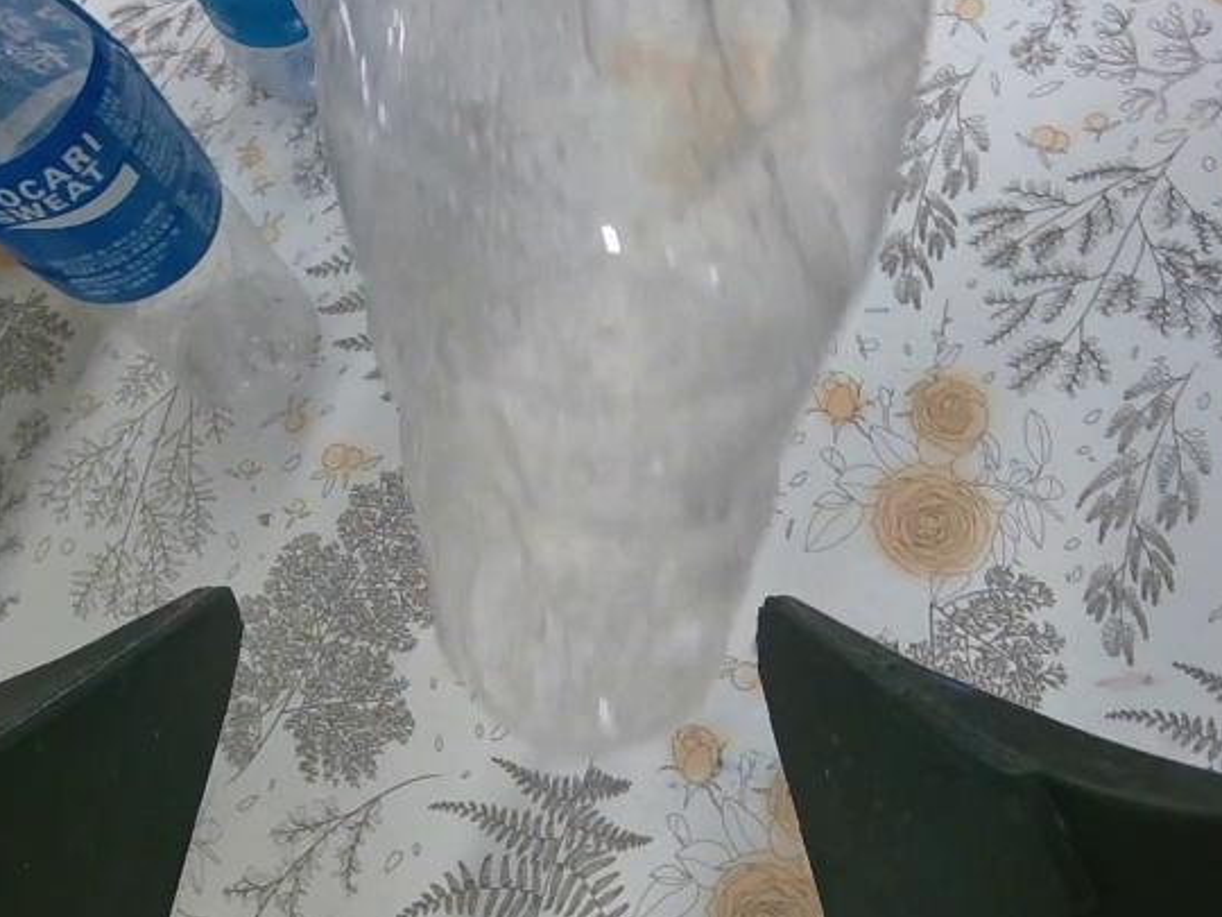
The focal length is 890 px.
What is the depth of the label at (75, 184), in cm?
24.5
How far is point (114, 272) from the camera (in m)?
0.26
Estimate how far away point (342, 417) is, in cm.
35.9
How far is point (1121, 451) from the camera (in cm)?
30.8
